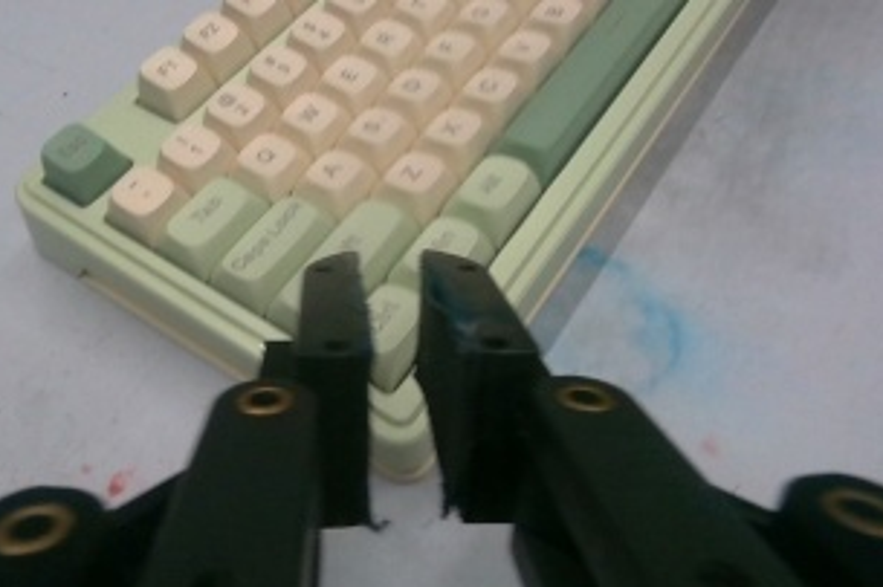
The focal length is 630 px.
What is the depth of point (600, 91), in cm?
17.1
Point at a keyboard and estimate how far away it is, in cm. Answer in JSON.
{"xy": [380, 128], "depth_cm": 16.9}
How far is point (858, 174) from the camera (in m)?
0.176
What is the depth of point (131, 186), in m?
0.165
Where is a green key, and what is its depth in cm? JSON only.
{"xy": [85, 166], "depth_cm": 17.0}
